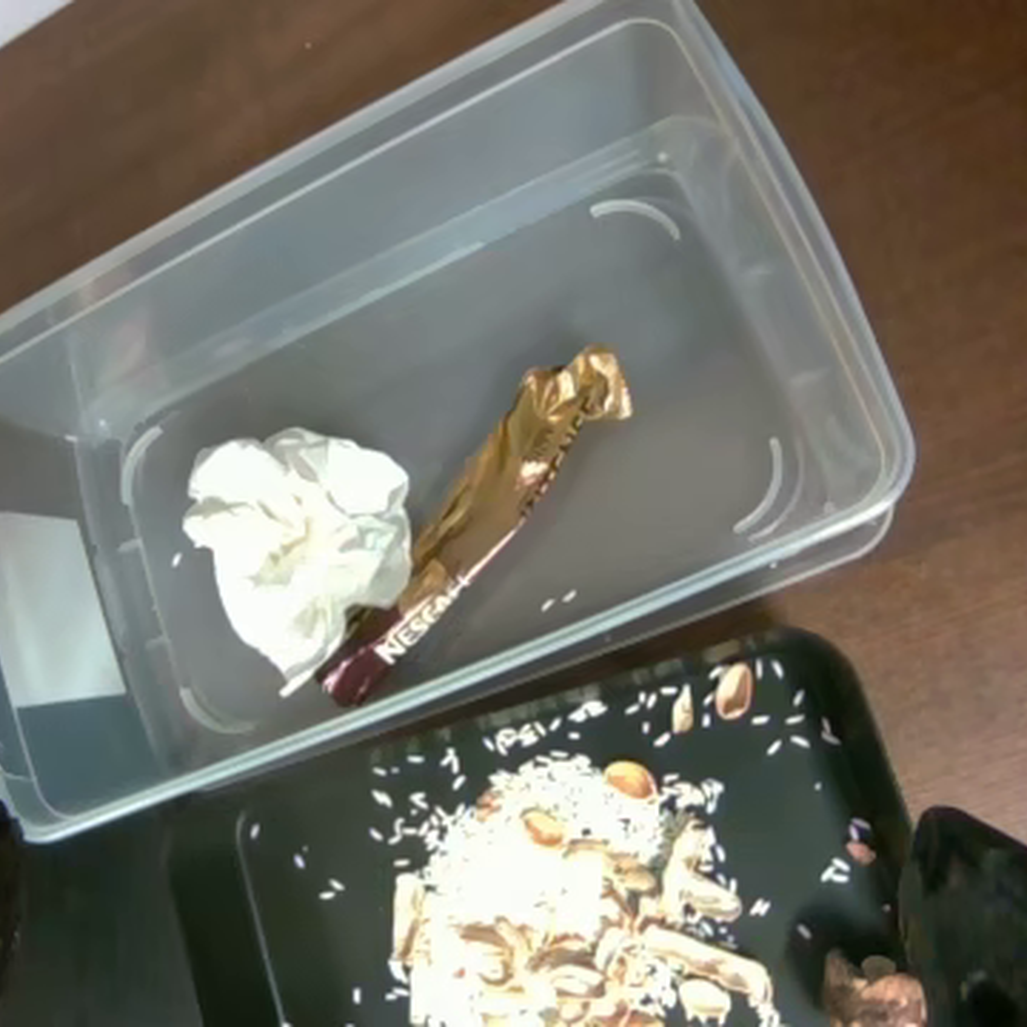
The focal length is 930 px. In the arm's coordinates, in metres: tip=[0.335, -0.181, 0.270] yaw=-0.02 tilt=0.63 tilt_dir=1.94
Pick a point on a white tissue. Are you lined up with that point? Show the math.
White tissue: pixel (298, 517)
Where the gripper would land if lowered vertically: (648, 703)
Gap right in the image ≈ -0.126 m
Gap up in the image ≈ 0.069 m
Image right, in the arm's axes = (cos(yaw), sin(yaw)) = (cos(-0.02), sin(-0.02)) = (1.000, -0.020)
Image up, in the arm's axes = (-sin(yaw), cos(yaw)) = (0.020, 1.000)
Move = gap right * image right + gap up * image up = -0.126 * (1.000, -0.020) + 0.069 * (0.020, 1.000) = (-0.125, 0.072) m
New position = tip + move = (0.335, -0.181) + (-0.125, 0.072) = (0.210, -0.109) m
Distance to move = sqrt((-0.125)^2 + 0.072^2) = 0.144 m
Lined up (within 0.02 m)? 0.144 >= 0.02, so no
